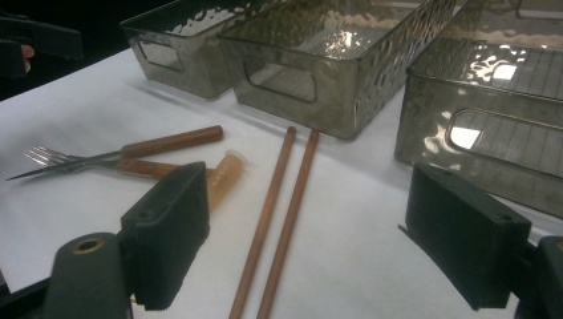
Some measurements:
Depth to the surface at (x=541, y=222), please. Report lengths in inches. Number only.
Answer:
7.0
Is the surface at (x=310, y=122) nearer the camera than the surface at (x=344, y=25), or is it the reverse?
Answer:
surface at (x=310, y=122)
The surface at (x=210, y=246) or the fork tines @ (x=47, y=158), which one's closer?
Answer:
surface at (x=210, y=246)
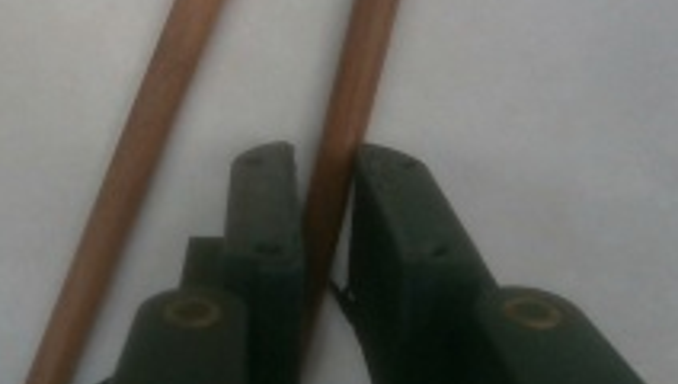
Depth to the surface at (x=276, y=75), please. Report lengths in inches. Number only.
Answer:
4.3
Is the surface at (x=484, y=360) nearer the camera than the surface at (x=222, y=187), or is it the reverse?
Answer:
surface at (x=484, y=360)
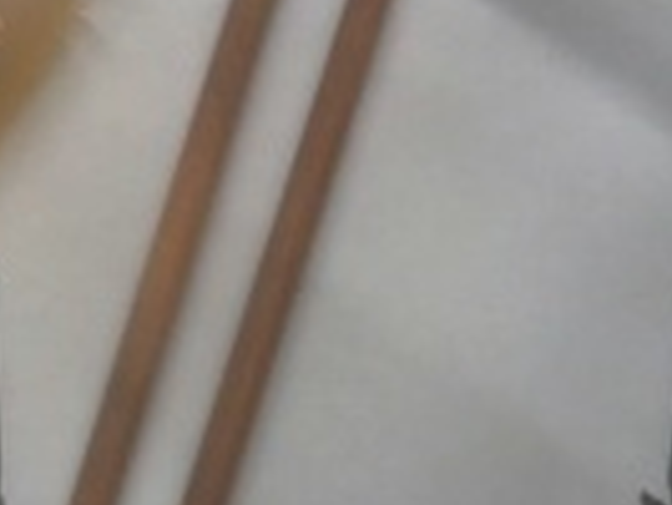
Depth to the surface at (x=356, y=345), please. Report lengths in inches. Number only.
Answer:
7.0
